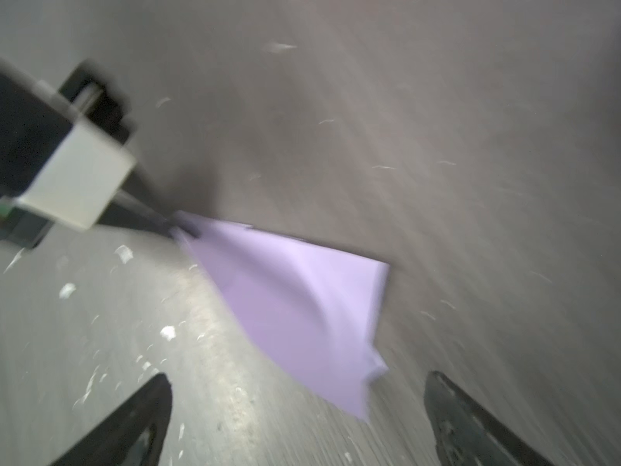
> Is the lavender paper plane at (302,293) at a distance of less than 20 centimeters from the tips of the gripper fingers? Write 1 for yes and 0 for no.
1
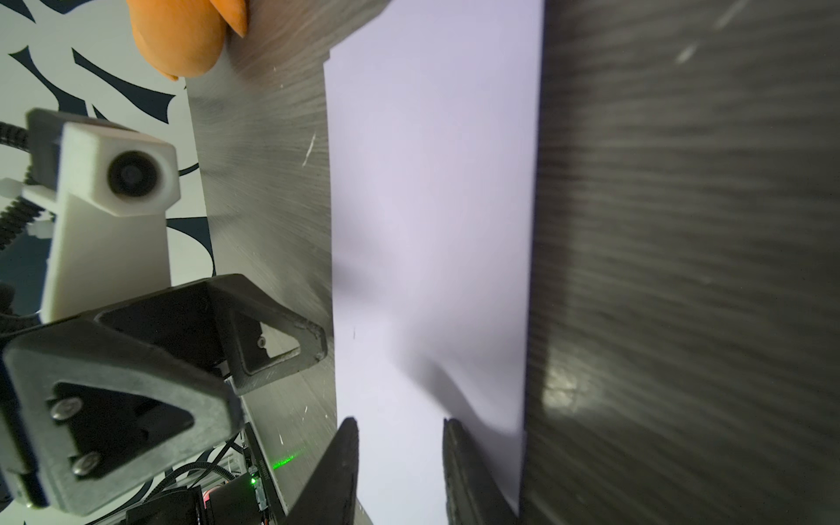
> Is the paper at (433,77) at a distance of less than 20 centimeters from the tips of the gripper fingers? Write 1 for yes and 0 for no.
1
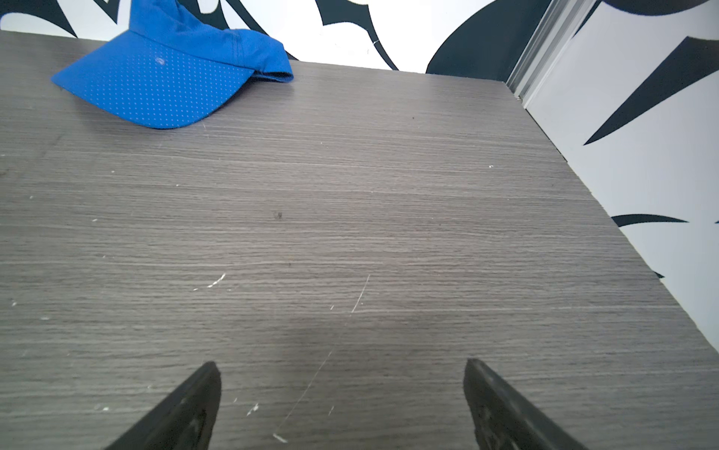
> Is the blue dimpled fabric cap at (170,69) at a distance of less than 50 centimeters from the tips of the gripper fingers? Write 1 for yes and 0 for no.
1
